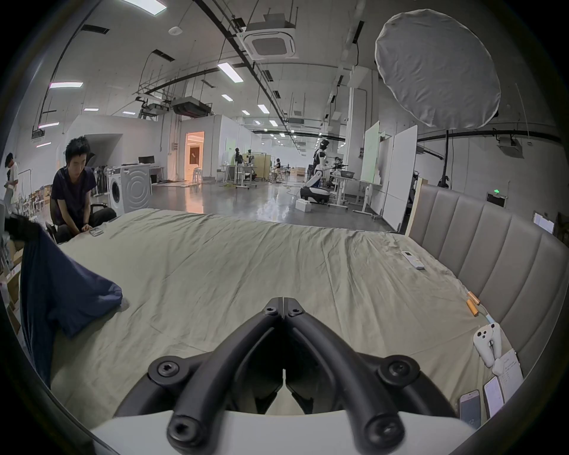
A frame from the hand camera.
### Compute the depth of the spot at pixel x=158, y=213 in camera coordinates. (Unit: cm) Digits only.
92.5

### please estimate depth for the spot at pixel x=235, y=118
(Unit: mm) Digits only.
6562

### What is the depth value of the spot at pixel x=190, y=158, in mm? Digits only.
6513

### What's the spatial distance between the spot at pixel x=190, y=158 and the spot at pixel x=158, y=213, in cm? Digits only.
727.2

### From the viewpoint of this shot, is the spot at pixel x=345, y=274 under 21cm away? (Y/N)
N

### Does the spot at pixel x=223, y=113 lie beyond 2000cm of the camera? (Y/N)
N

